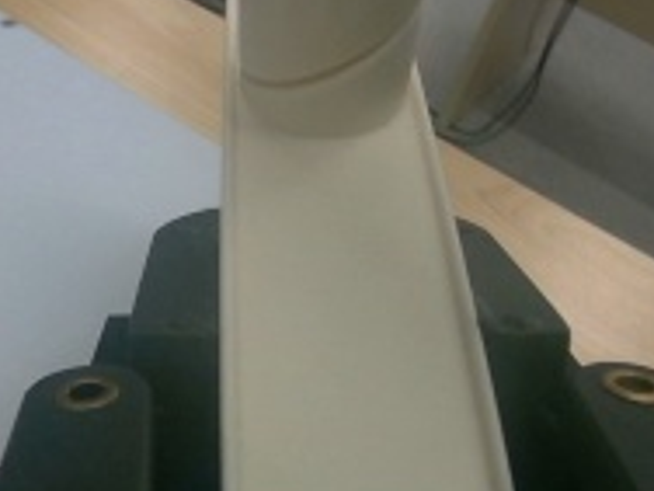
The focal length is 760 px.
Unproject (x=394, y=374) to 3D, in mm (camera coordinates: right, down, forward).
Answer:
(7, 13, 76)

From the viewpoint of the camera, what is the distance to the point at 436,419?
7.3 centimetres

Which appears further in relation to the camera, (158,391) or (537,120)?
(537,120)

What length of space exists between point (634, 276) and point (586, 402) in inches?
9.93

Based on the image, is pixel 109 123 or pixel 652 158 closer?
pixel 109 123

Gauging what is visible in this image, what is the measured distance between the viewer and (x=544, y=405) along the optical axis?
0.082 metres

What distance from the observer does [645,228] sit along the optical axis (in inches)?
56.16

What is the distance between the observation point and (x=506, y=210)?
0.316 m

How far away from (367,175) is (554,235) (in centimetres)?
23.5

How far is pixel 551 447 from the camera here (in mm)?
80

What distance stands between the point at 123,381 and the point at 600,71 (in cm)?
140.1

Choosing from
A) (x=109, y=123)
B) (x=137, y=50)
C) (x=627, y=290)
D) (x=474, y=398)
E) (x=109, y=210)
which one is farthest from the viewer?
(x=137, y=50)

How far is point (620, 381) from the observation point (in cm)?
7.7

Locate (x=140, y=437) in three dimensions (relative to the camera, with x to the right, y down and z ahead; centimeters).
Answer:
(-1.7, 1.7, 6.6)

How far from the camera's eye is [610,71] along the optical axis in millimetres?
1343

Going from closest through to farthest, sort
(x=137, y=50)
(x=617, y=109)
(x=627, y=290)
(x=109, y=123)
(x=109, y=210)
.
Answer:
(x=109, y=210) < (x=109, y=123) < (x=627, y=290) < (x=137, y=50) < (x=617, y=109)

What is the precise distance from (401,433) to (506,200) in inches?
10.20

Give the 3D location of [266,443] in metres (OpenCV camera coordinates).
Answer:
(-0.006, 0.019, 0.070)

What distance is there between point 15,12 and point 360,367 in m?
0.301

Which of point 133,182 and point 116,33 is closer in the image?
point 133,182

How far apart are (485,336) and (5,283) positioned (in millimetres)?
159

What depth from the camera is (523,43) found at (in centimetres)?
141.8

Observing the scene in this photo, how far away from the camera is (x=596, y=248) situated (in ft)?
1.023
